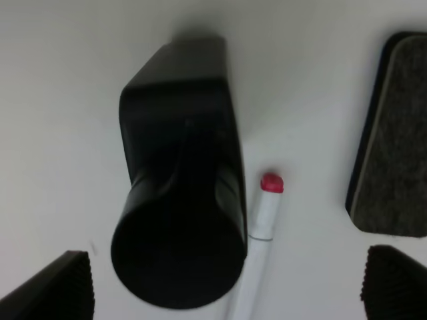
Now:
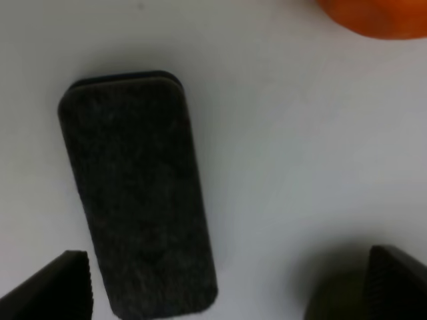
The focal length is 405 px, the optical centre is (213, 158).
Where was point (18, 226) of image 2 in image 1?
[305, 136]
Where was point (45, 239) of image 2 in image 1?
[319, 152]
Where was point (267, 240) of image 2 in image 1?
out of view
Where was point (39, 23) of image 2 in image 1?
out of view
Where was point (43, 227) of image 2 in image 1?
[323, 142]
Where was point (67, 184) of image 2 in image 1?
[358, 110]
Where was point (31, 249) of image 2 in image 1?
[306, 157]
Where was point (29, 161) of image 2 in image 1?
[340, 84]
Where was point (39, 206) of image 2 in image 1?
[329, 123]
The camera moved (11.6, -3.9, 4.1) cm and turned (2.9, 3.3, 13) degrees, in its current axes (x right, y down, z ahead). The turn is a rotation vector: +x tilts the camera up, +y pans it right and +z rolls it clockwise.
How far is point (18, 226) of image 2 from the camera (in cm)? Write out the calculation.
In image 1: (305, 136)
Lens distortion: small
With the camera's turn undone = (305, 136) rotated by (-2.9, -3.3, -13) degrees = (276, 139)
Disparity in x = 276 - 18 = 258 px
Pixels from centre = 276 - 213 = 63 px
Depth = (focal length × move right - pixels from centre × move ahead) / disparity = (405 × 11.6 - 63 × 4.1) / 258 = (4698 - 258.3) / 258 = 4439.7 / 258 = 17.2 cm
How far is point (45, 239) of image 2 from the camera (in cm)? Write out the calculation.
In image 1: (319, 152)
Lens distortion: small
With the camera's turn undone = (319, 152) rotated by (-2.9, -3.3, -13) degrees = (293, 152)
Disparity in x = 293 - 45 = 248 px
Pixels from centre = 293 - 213 = 80 px
Depth = (focal length × move right - pixels from centre × move ahead) / disparity = (405 × 11.6 - 80 × 4.1) / 248 = (4698 - 328) / 248 = 4370 / 248 = 17.6 cm
